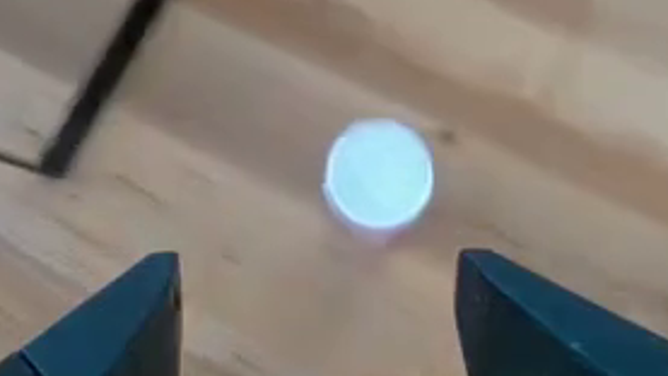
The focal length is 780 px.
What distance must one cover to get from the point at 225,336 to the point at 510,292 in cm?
17.7

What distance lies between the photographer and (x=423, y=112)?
26.3cm

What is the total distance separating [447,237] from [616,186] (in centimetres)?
5.5

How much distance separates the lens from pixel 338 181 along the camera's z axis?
0.652 ft

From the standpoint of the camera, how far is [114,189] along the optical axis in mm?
264

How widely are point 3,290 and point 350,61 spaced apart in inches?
5.62

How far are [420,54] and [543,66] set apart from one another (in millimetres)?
40

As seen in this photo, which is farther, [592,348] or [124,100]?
[124,100]

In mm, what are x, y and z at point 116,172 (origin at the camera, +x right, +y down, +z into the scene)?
(-75, -6, 265)

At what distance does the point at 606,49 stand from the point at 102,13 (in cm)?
17.3

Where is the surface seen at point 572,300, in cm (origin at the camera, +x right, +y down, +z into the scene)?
(2.6, 1.2, 9.1)

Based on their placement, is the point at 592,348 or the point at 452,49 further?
the point at 452,49

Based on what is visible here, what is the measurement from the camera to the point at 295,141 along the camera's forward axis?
0.865ft

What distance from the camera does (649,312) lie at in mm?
251

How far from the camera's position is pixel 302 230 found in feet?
0.852

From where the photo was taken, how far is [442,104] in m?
0.263

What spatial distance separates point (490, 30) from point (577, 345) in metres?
0.202

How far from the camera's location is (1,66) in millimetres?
272

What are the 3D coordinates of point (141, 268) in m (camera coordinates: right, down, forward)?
(-0.024, 0.010, 0.098)

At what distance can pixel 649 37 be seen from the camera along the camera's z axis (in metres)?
0.263
